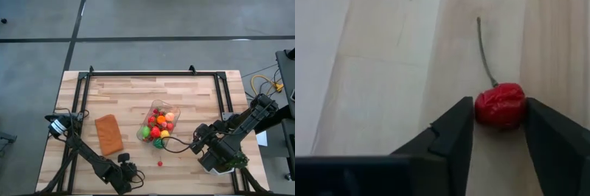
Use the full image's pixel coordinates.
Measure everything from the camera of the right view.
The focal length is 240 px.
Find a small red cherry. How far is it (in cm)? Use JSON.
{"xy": [498, 106], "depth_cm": 10.1}
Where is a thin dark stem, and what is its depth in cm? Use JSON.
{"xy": [484, 56], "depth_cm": 11.7}
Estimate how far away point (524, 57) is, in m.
0.117
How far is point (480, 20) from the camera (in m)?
0.121
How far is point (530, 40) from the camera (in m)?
0.119
